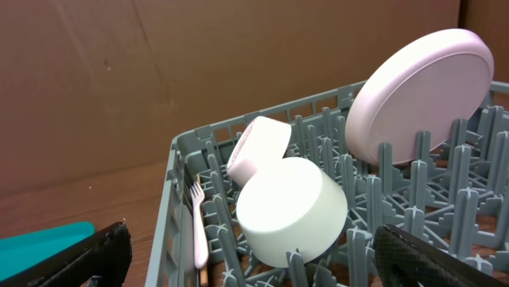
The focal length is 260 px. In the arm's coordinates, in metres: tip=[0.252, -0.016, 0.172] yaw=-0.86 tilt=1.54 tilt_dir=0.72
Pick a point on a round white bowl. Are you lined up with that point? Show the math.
Round white bowl: pixel (290, 211)
Where the gripper would land if it went straight down: below the image
Offset right in the image ≈ 0.014 m
Offset up in the image ≈ 0.113 m
Image right, in the arm's axes = (cos(yaw), sin(yaw)) = (cos(-0.86), sin(-0.86)) = (0.652, -0.758)
Image up, in the arm's axes = (-sin(yaw), cos(yaw)) = (0.758, 0.652)
Move = offset right · image right + offset up · image up = 0.014 · (0.652, -0.758) + 0.113 · (0.758, 0.652) = (0.095, 0.063) m
New position = tip + move = (0.252, -0.016) + (0.095, 0.063) = (0.347, 0.047) m
Length of the move = √(0.095² + 0.063²) = 0.114 m
Lined up (within 0.02 m)? 0.114 ≥ 0.02, so no
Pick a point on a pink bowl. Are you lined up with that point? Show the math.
Pink bowl: pixel (258, 147)
Where the gripper would land if it went straight down: below the image
Offset right in the image ≈ -0.012 m
Offset up in the image ≈ 0.232 m
Image right, in the arm's axes = (cos(yaw), sin(yaw)) = (cos(-0.86), sin(-0.86)) = (0.652, -0.758)
Image up, in the arm's axes = (-sin(yaw), cos(yaw)) = (0.758, 0.652)
Move = offset right · image right + offset up · image up = -0.012 · (0.652, -0.758) + 0.232 · (0.758, 0.652) = (0.168, 0.160) m
New position = tip + move = (0.252, -0.016) + (0.168, 0.160) = (0.420, 0.144) m
Length of the move = √(0.168² + 0.160²) = 0.232 m
Lined up (within 0.02 m)? 0.232 ≥ 0.02, so no
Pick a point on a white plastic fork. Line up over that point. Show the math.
White plastic fork: pixel (196, 227)
Where the gripper would land if it went straight down: below the image
Offset right in the image ≈ -0.109 m
Offset up in the image ≈ 0.177 m
Image right, in the arm's axes = (cos(yaw), sin(yaw)) = (cos(-0.86), sin(-0.86)) = (0.652, -0.758)
Image up, in the arm's axes = (-sin(yaw), cos(yaw)) = (0.758, 0.652)
Move = offset right · image right + offset up · image up = -0.109 · (0.652, -0.758) + 0.177 · (0.758, 0.652) = (0.063, 0.198) m
New position = tip + move = (0.252, -0.016) + (0.063, 0.198) = (0.315, 0.182) m
Length of the move = √(0.063² + 0.198²) = 0.208 m
Lined up before moving (within 0.02 m)? 0.208 ≥ 0.02, so no
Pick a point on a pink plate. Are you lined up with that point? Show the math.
Pink plate: pixel (417, 95)
Where the gripper would land if it went straight down: below the image
Offset right in the image ≈ 0.173 m
Offset up in the image ≈ 0.204 m
Image right, in the arm's axes = (cos(yaw), sin(yaw)) = (cos(-0.86), sin(-0.86)) = (0.652, -0.758)
Image up, in the arm's axes = (-sin(yaw), cos(yaw)) = (0.758, 0.652)
Move = offset right · image right + offset up · image up = 0.173 · (0.652, -0.758) + 0.204 · (0.758, 0.652) = (0.267, 0.002) m
New position = tip + move = (0.252, -0.016) + (0.267, 0.002) = (0.519, -0.014) m
Length of the move = √(0.267² + 0.002²) = 0.267 m
Lined up (within 0.02 m)? 0.267 ≥ 0.02, so no
